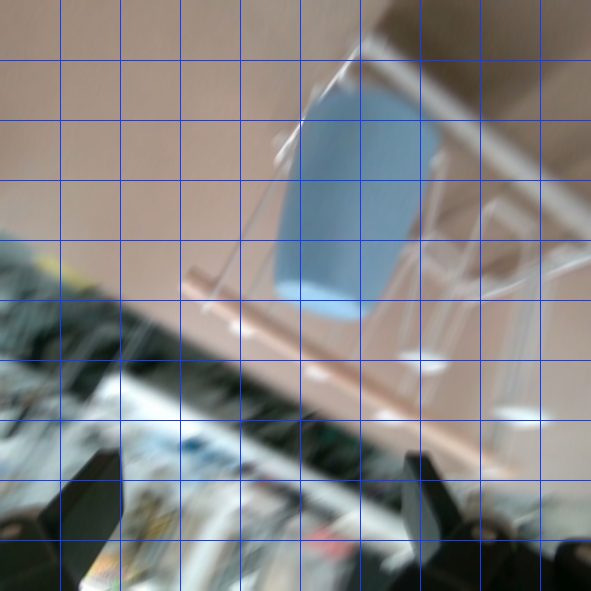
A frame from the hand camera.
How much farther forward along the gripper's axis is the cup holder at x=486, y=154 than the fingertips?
Still 17.4 centimetres.
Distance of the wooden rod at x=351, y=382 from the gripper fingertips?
About 13.3 centimetres.
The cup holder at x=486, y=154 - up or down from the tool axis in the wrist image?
Up.
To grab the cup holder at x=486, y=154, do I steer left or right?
The cup holder at x=486, y=154? right.
